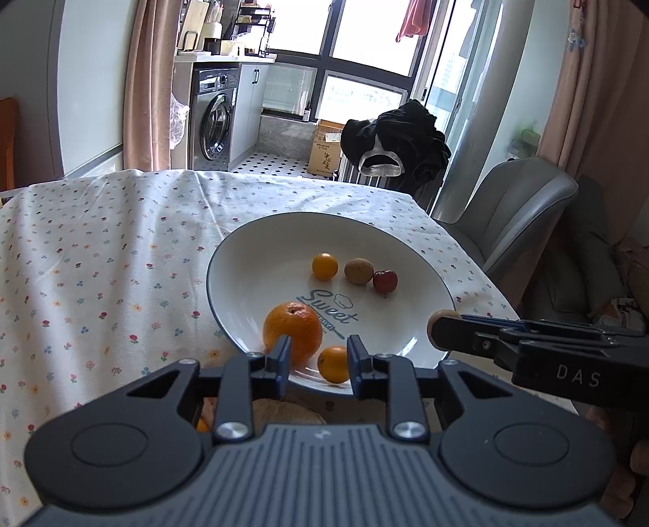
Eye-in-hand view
The white plate at column 260, row 268, compared to the dark red apple at column 384, row 280, appears on the left side in the image.
the on-screen vertical direction for getting the cardboard box at column 325, row 152 to the dark red apple at column 384, row 280 is down
depth from camera, the dark red apple at column 384, row 280 vs the cardboard box at column 325, row 152: closer
the depth move for the white plate at column 260, row 268 to reach the cardboard box at column 325, row 152, relative to the camera, is farther
In this shot, the vertical image direction of the cardboard box at column 325, row 152 with respect to the white plate at column 260, row 268 is up.
